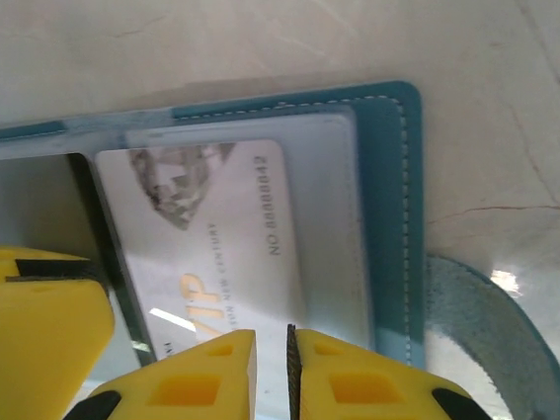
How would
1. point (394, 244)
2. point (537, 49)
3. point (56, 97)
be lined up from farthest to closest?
point (56, 97) > point (394, 244) > point (537, 49)

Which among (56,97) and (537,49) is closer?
(537,49)

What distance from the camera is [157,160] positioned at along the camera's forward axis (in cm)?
9.6

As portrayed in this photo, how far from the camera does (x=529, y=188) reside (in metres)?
0.080

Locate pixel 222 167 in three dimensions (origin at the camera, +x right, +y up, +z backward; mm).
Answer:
(-14, 10, -92)

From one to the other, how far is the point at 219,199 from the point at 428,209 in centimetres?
4.9

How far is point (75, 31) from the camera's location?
0.336 feet

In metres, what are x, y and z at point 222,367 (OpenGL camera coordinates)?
(-0.010, -0.029, -0.071)

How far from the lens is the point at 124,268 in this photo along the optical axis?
0.116m

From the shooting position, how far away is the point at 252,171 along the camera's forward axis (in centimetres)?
9.1

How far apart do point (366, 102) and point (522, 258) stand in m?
0.049

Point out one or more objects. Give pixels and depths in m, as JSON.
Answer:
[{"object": "card holder", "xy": [392, 202], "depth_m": 0.090}]

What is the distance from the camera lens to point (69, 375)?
0.280 feet

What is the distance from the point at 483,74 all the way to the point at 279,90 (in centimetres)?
4.2

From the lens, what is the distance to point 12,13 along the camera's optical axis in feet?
0.352

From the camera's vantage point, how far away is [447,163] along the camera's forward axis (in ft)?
0.275
